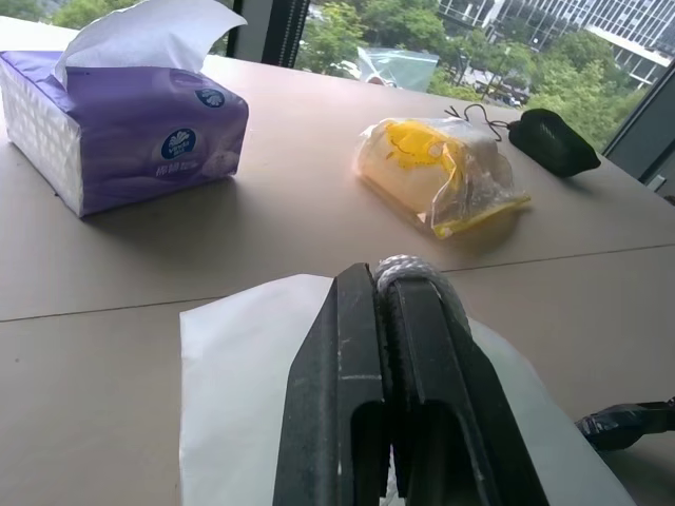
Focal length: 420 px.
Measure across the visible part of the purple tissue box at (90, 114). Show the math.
Real size ~ 13.3 cm
Edges: (9, 137), (212, 81)
Size in the image = sqrt((212 - 9)**2 + (137 - 81)**2) = 211 px
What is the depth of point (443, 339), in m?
0.066
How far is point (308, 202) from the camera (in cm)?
33.5
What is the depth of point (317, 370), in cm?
6.3
